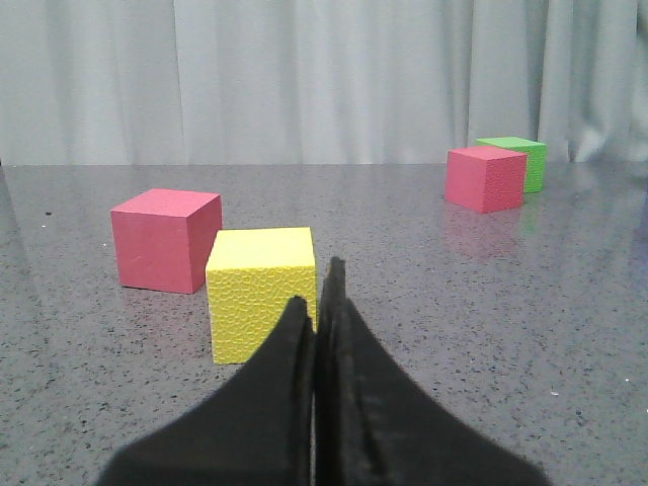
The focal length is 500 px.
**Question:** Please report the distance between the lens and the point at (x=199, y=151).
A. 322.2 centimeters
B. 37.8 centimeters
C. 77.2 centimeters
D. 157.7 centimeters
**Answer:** C.

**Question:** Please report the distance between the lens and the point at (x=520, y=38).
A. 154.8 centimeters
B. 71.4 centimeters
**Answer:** B.

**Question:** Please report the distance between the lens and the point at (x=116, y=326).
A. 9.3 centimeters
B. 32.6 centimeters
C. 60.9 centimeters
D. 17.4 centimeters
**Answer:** B.

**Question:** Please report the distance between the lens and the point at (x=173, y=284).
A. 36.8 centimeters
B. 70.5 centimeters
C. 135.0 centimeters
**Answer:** A.

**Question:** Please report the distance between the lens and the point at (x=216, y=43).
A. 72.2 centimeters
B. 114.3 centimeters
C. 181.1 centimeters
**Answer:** A.

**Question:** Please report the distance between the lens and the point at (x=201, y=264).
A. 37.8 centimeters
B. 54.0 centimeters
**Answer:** A.

